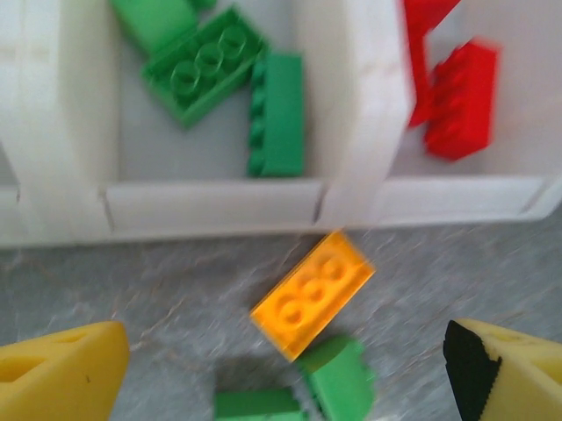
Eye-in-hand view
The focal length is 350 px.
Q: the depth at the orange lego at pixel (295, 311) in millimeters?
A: 176 mm
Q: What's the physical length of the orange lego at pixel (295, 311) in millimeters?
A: 64 mm
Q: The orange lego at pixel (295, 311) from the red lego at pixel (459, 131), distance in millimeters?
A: 134 mm
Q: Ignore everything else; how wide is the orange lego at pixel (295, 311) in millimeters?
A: 32 mm
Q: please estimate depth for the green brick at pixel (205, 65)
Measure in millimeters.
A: 177 mm
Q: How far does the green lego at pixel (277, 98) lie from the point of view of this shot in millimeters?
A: 171 mm
